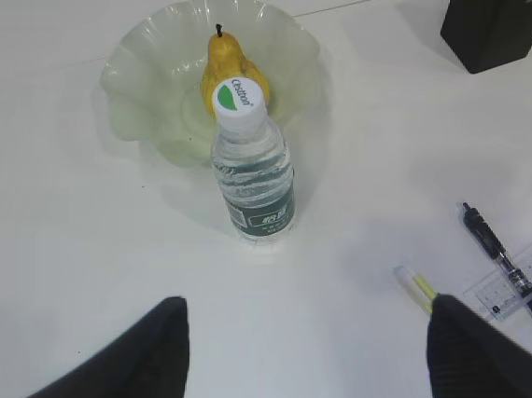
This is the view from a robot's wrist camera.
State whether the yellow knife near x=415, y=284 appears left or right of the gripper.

right

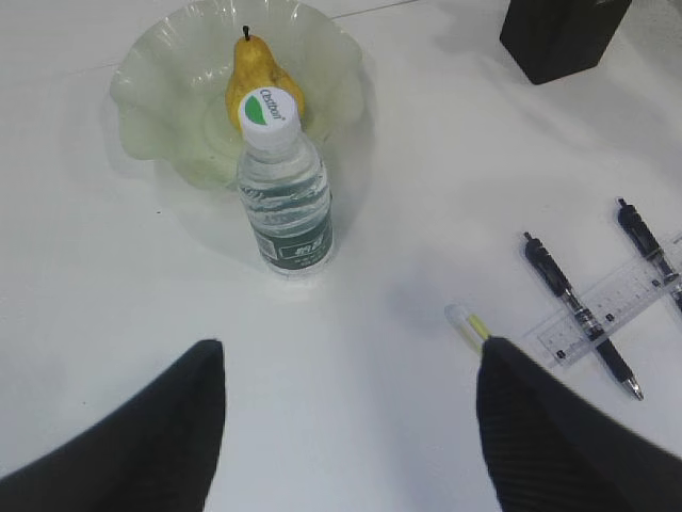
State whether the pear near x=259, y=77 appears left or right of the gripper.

left

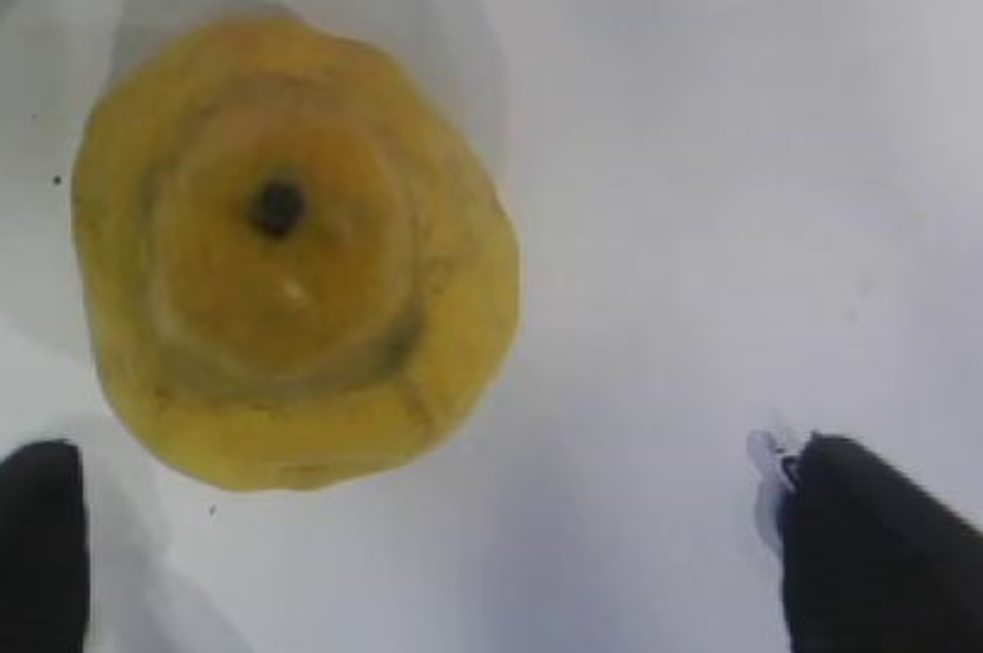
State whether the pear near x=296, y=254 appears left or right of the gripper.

left

